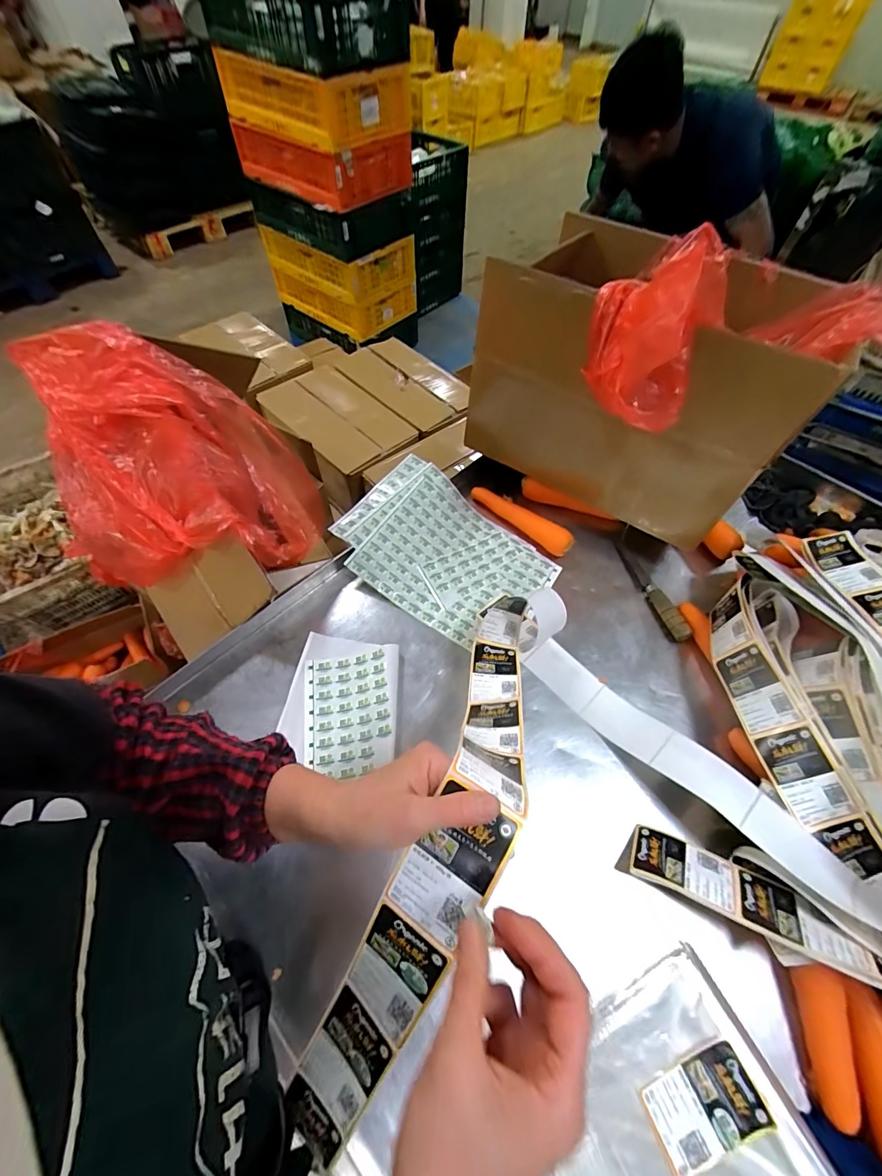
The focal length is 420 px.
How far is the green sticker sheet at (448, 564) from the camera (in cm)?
70.5
